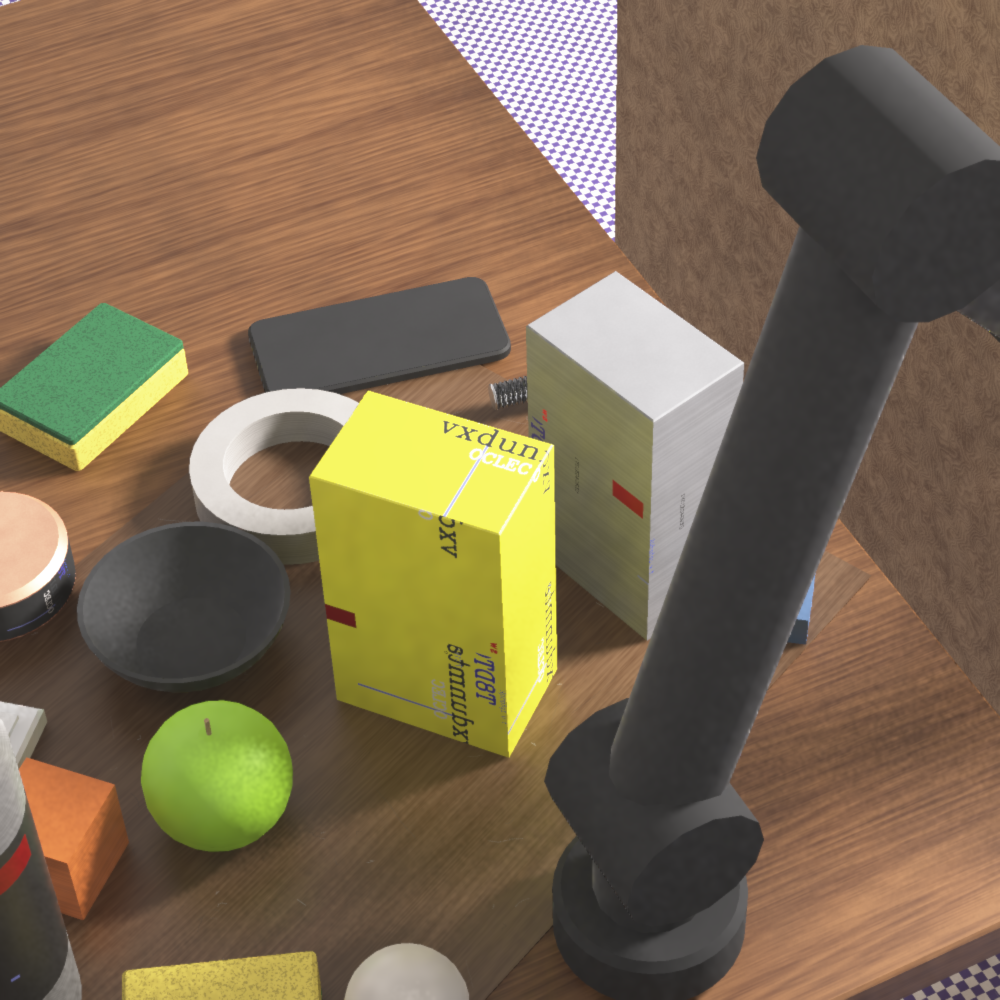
How far off is pixel (207, 266) from whoever took this picture?
Answer:
roughly 144.6 centimeters
So how far is the box at pixel (626, 437) from the phone at pixel (381, 338)?
Answer:
roughly 28.6 centimeters
Does the bowl at pixel (184, 605) lie beyond 200 centimeters of the camera?
Answer:
no
is the box at pixel (626, 437) behind the sponge at pixel (90, 386) depth-wise
Answer:
no
what is the distance from camera to the phone at pixel (381, 338) minus the distance to pixel (764, 403)
Answer:
roughly 50.4 centimeters
Pixel (619, 476) vs pixel (995, 238), which is nearer the lens?
Answer:
pixel (995, 238)
distance from camera to pixel (275, 267)?
Answer:
roughly 144.3 centimeters
From the bowl at pixel (184, 605), how far is the sponge at pixel (90, 386)?
Answer:
roughly 16.2 centimeters
